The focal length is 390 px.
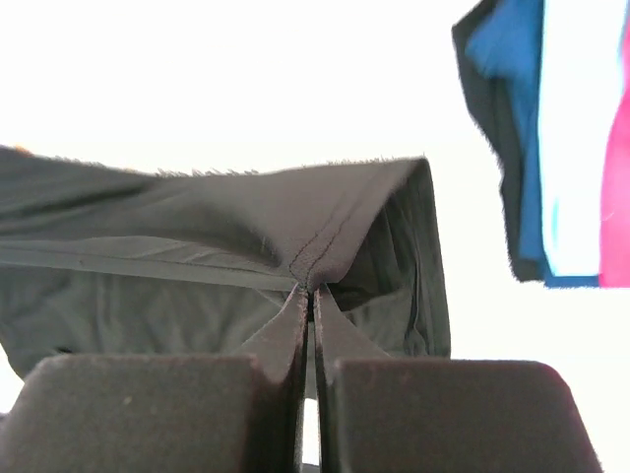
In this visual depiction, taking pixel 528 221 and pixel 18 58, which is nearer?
pixel 528 221

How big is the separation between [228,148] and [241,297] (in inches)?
5.42

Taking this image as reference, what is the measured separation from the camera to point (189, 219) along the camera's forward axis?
0.329 meters

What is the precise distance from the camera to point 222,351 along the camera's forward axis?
38.8 centimetres

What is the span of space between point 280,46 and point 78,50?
0.200m

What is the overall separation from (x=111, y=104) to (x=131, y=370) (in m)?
0.386

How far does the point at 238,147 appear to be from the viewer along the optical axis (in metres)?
0.324

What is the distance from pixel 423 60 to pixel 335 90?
65 mm

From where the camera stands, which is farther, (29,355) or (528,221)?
(29,355)

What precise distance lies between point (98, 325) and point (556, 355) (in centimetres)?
45.0

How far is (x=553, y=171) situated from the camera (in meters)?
0.223

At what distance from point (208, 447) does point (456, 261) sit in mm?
287

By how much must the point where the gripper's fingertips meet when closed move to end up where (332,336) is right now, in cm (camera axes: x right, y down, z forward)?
(0.5, 0.4, -5.7)

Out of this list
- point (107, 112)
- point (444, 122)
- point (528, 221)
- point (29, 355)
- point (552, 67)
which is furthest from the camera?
point (29, 355)

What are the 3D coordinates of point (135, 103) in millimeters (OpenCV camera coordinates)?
(-161, -123, 344)

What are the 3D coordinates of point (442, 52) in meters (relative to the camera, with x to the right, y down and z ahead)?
(0.085, -0.126, 0.257)

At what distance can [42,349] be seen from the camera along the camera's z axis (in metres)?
0.476

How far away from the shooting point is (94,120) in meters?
0.364

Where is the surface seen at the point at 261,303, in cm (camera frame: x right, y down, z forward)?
(-5.0, 5.8, 36.1)

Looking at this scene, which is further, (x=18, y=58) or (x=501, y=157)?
(x=18, y=58)

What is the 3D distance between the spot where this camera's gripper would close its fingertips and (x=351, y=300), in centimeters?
13.7

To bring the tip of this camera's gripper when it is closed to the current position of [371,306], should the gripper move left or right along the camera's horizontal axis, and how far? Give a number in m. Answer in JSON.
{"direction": "right", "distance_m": 0.043}

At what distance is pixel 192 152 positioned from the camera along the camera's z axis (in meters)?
0.339

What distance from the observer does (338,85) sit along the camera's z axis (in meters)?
0.285

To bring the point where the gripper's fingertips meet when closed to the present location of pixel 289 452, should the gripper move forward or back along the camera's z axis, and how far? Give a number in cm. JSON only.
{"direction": "back", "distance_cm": 8.4}

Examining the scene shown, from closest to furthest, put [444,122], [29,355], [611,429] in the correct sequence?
[444,122]
[611,429]
[29,355]

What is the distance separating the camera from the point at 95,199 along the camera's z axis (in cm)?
36.4
